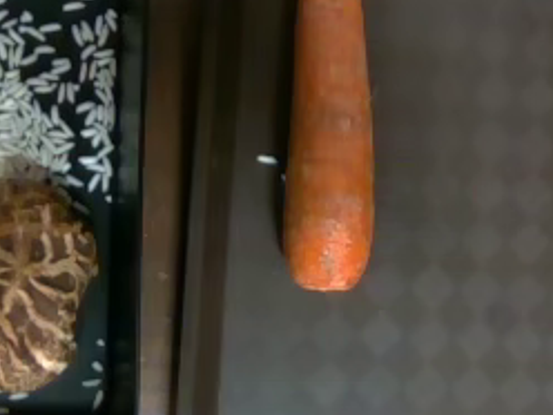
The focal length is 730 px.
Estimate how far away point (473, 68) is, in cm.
25.7
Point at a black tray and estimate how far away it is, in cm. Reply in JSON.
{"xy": [531, 380], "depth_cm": 26.3}
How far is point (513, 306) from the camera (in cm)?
26.1
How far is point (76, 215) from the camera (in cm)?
23.4
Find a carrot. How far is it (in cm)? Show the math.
Location: (333, 148)
Edge pixels: (293, 85), (366, 85)
Size in the image = 366 - 293 = 73 px
Physical size ~ 2.3 cm
Depth = focal length * physical size / size in the image = 730 * 2.3 / 73 = 23.0 cm
